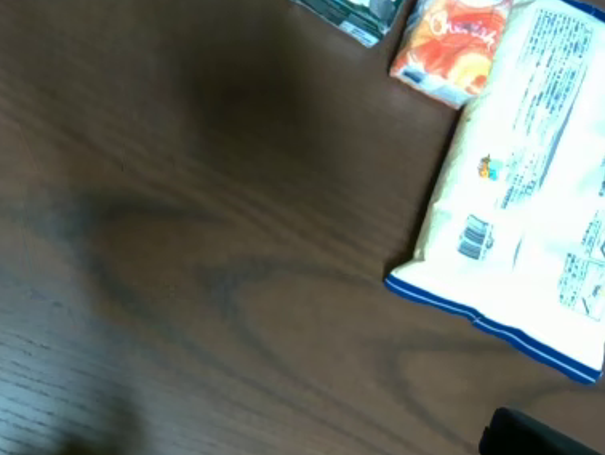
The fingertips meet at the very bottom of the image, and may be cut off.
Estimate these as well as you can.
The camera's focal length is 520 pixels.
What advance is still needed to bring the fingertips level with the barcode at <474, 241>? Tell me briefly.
About 198 mm along the axis.
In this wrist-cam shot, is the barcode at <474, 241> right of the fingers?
Yes.
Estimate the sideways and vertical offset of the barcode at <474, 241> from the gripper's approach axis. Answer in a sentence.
Shift 141 mm to the right and 50 mm down.
